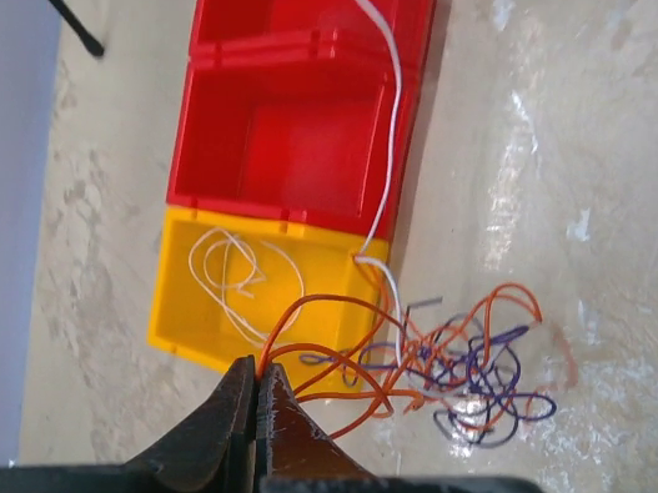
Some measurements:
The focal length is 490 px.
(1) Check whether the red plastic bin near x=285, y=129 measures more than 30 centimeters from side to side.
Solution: no
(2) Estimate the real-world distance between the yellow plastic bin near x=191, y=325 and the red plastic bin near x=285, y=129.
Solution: about 19.3 centimeters
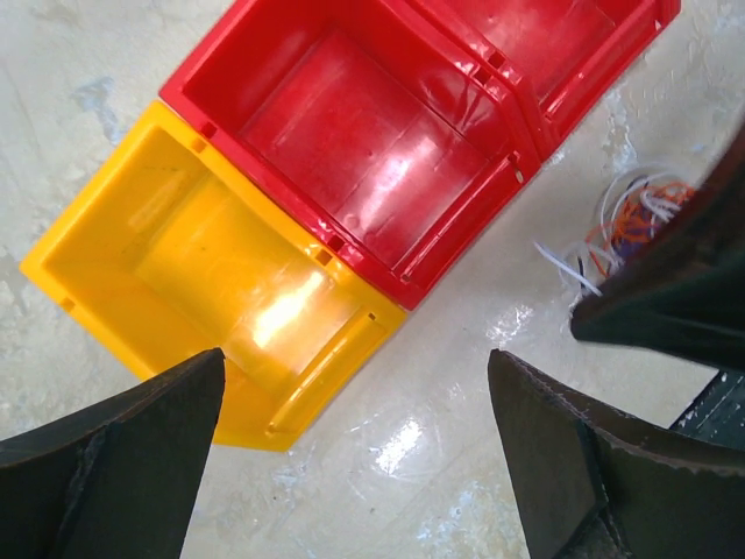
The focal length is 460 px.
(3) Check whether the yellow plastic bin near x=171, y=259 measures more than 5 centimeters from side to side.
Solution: yes
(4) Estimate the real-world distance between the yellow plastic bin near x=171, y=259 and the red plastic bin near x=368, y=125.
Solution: about 16.4 centimeters
